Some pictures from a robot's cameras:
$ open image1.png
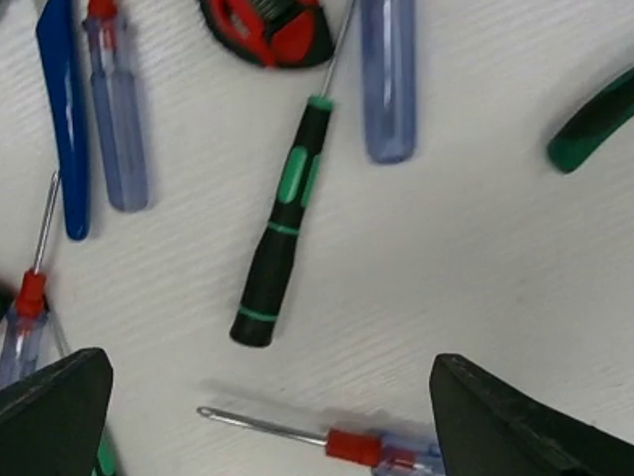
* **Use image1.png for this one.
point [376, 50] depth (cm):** 22.5
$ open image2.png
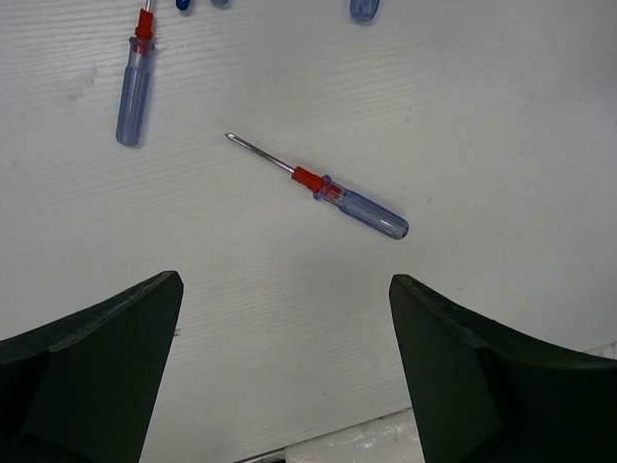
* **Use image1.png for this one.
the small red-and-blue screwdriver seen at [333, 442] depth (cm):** 25.6
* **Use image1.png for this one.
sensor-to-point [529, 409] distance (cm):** 10.4
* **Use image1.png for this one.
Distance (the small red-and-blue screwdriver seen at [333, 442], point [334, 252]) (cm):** 7.9
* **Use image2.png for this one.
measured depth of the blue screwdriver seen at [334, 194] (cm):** 29.7
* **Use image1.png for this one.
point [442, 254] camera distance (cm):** 25.4
